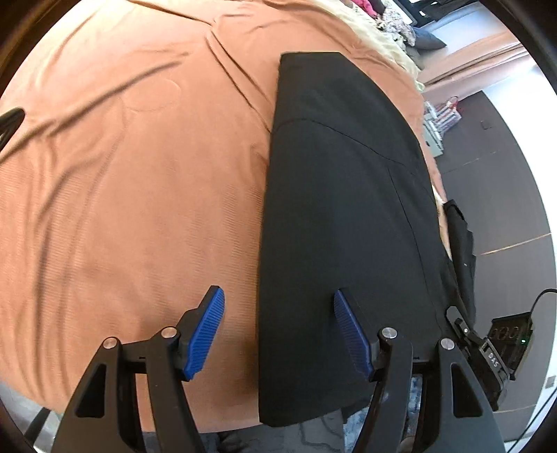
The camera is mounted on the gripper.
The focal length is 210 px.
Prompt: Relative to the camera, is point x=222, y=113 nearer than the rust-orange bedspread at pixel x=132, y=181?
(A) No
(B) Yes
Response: A

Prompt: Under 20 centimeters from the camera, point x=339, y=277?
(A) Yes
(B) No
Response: A

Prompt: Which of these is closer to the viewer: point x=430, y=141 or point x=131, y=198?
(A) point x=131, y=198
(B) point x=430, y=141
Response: A

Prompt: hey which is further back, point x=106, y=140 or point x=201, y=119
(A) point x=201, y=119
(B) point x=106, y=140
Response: A

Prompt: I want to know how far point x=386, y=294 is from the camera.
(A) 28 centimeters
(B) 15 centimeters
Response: B

